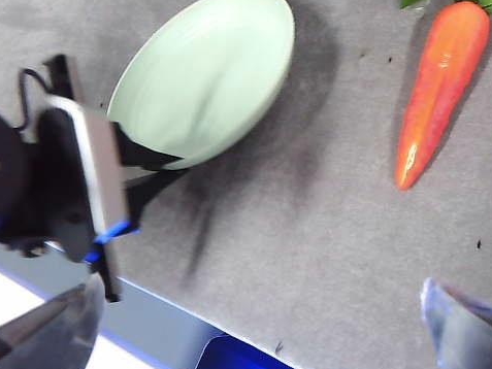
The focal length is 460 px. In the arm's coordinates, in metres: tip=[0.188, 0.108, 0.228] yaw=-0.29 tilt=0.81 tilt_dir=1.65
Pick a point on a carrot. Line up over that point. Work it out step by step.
Carrot: at (439, 79)
Going straight down, the gripper lands at: (373, 345)
Gap right in the picture ≈ 0.065 m
Gap up in the picture ≈ 0.176 m
Picture right, in the arm's axes = (cos(yaw), sin(yaw)) = (cos(-0.29), sin(-0.29)) = (0.958, -0.286)
Picture up, in the arm's axes = (-sin(yaw), cos(yaw)) = (0.286, 0.958)
Move = gap right × picture right + gap up × picture up = 0.065 × (0.958, -0.286) + 0.176 × (0.286, 0.958) = (0.113, 0.150) m
Target = tip + move = (0.188, 0.108) + (0.113, 0.150) = (0.301, 0.258) m
Length of the move = √(0.113² + 0.150²) = 0.188 m
Already lined up (within 0.02 m)? 0.188 ≥ 0.02, so no
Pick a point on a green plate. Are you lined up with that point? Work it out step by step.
Green plate: at (206, 68)
Going straight down, the gripper lands at: (373, 345)
Gap right in the picture ≈ -0.135 m
Gap up in the picture ≈ 0.254 m
Picture right, in the arm's axes = (cos(yaw), sin(yaw)) = (cos(-0.29), sin(-0.29)) = (0.958, -0.286)
Picture up, in the arm's axes = (-sin(yaw), cos(yaw)) = (0.286, 0.958)
Move = gap right × picture right + gap up × picture up = -0.135 × (0.958, -0.286) + 0.254 × (0.286, 0.958) = (-0.057, 0.282) m
Target = tip + move = (0.188, 0.108) + (-0.057, 0.282) = (0.131, 0.390) m
Length of the move = √((-0.057)² + 0.282²) = 0.288 m
Lined up (within 0.02 m)? 0.288 ≥ 0.02, so no
